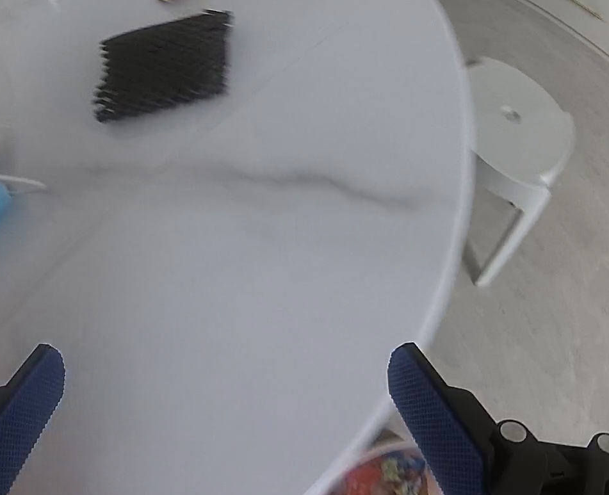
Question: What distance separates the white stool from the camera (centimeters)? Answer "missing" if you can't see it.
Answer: 62.1 cm.

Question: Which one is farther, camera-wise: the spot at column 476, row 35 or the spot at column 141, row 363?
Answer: The spot at column 476, row 35.

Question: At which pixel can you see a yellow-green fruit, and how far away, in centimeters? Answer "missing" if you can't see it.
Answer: missing

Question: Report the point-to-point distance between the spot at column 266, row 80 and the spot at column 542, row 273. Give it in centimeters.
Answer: 98.6 cm.

